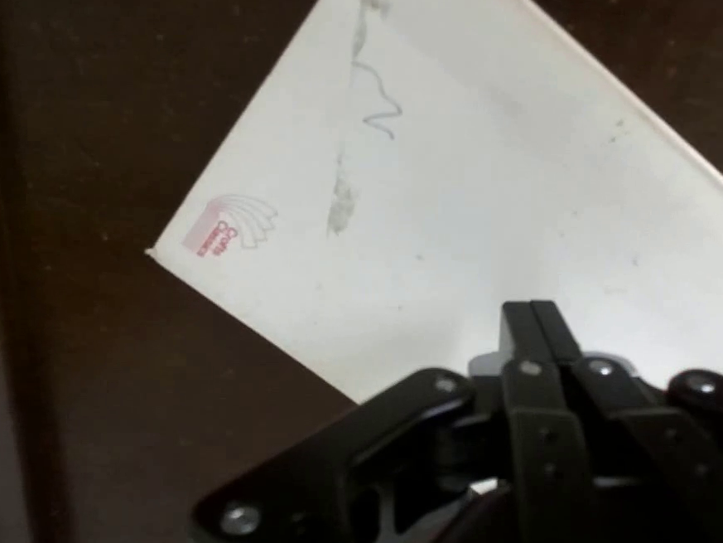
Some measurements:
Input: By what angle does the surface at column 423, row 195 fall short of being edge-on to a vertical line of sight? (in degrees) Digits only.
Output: 90
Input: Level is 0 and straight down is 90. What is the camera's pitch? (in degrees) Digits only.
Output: 67
